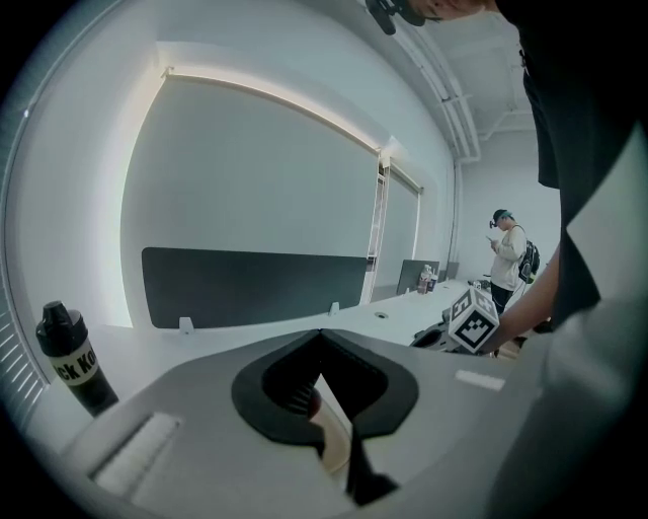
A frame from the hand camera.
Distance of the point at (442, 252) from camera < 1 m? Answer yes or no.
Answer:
No.
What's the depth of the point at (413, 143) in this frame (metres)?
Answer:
0.989 m.
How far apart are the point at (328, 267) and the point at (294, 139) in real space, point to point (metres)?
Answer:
0.615 m.
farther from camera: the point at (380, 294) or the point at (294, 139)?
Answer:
The point at (380, 294).
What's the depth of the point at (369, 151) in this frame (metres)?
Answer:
0.895 m.
